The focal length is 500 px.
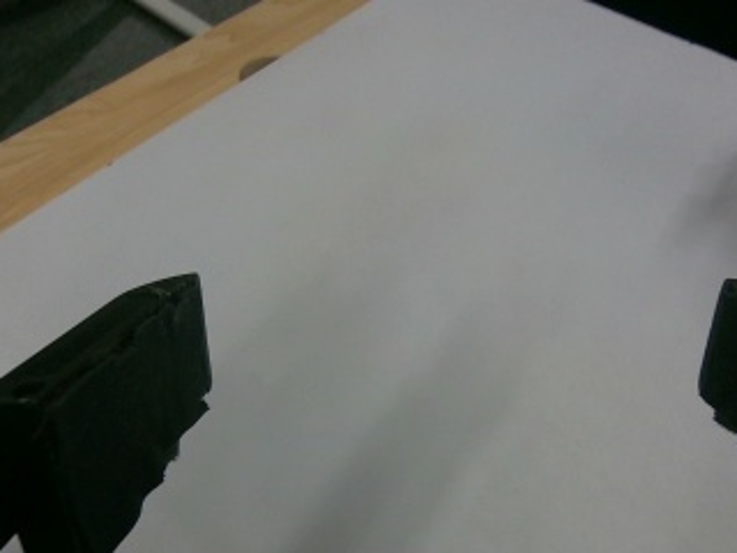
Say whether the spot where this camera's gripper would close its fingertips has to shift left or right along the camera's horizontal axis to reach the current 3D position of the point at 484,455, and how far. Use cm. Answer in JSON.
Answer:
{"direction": "right", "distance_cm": 3.6}

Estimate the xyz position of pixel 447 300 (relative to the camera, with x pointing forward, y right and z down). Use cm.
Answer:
(27.5, 4.4, 1.3)

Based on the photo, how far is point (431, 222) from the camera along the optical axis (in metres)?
0.30

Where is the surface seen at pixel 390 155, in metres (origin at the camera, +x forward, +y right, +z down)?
(0.336, 0.015, -0.081)

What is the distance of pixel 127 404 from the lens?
0.07 metres

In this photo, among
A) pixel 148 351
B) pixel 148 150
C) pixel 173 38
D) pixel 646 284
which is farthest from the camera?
pixel 173 38

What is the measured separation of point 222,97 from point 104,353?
1.092ft

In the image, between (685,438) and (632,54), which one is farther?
(632,54)

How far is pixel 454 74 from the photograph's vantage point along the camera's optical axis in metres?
0.39

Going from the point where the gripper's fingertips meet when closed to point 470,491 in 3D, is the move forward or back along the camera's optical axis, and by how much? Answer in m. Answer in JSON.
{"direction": "forward", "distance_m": 0.108}

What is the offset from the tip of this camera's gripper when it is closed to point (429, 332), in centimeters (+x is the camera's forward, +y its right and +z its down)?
(15.2, 1.4, 2.2)

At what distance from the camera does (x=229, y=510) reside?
0.711 feet

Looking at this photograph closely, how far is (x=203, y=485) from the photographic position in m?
0.22

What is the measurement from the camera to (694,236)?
0.30m

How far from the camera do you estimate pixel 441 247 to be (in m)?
0.29

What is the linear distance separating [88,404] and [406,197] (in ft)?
0.88

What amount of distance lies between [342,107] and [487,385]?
0.22 meters

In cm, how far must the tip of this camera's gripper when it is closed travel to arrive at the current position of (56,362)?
7.4

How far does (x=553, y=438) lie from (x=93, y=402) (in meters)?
0.22

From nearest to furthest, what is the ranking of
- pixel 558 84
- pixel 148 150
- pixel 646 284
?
1. pixel 646 284
2. pixel 148 150
3. pixel 558 84

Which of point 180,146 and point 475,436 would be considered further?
point 180,146

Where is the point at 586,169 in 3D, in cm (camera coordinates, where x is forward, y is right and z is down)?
(33.3, 15.0, -7.4)

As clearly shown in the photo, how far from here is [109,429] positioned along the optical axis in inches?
2.61

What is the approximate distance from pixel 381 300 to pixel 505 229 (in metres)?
0.09

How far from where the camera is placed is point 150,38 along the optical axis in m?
1.44

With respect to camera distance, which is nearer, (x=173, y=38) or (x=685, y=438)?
(x=685, y=438)

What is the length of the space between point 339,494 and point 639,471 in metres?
0.14
